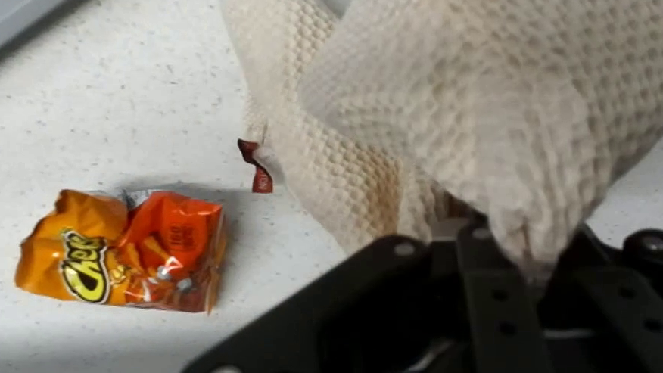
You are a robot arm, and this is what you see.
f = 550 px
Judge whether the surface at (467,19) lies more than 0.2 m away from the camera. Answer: Nope
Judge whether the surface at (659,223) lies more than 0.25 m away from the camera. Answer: Yep
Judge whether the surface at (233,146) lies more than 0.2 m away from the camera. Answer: Yep
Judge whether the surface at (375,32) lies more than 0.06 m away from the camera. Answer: Yep
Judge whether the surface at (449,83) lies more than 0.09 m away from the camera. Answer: Yep
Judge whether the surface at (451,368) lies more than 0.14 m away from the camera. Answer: Nope
